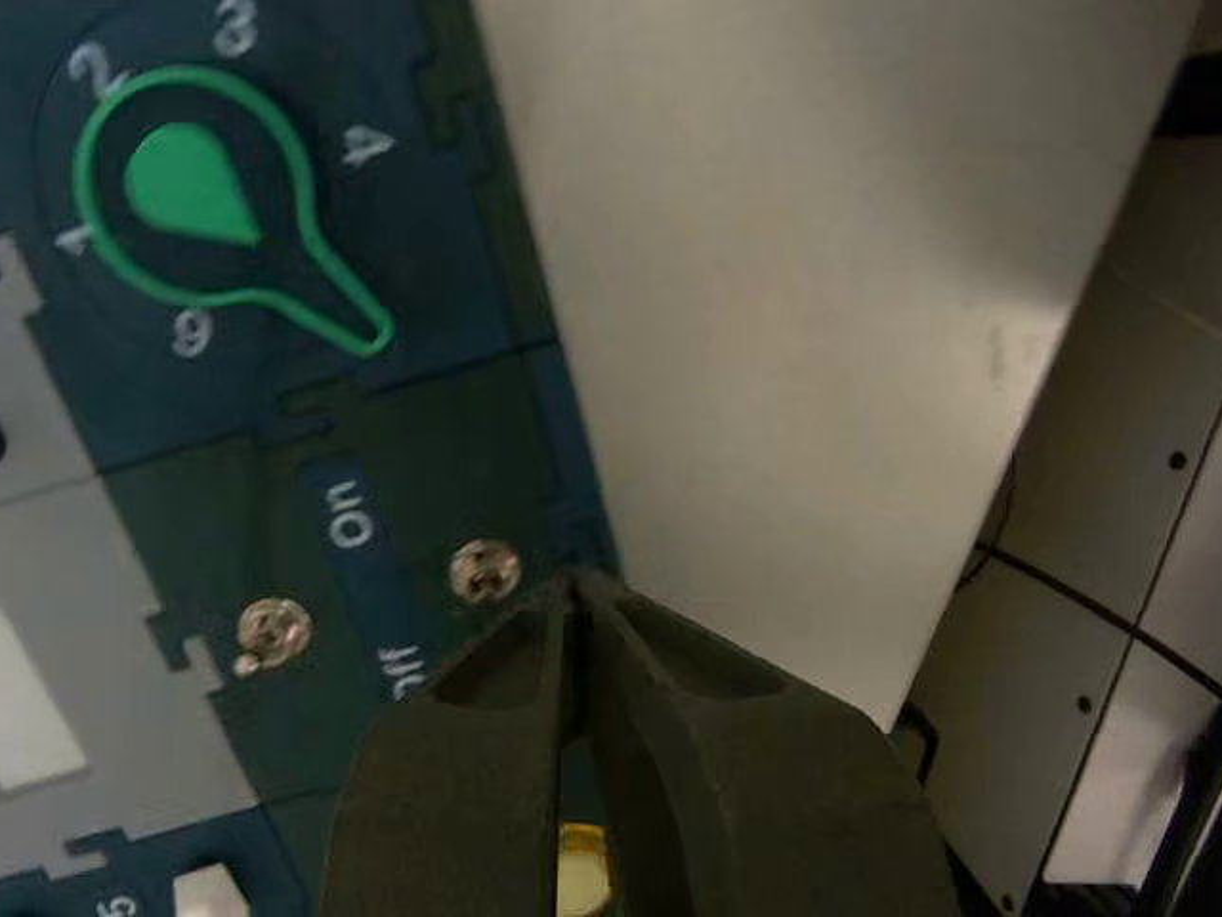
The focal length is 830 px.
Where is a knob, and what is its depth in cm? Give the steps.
Location: (195, 191)
Opposite edges: (123, 279), (315, 187)
Apparent size = sqrt((315 - 123)^2 + (279 - 187)^2) = 213 px
Actual size: about 4.0 cm
Depth = focal length * actual size / apparent size = 830 * 4.0 / 213 = 15.6 cm
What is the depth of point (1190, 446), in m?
0.400
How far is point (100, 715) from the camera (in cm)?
21.1
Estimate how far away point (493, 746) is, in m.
0.080
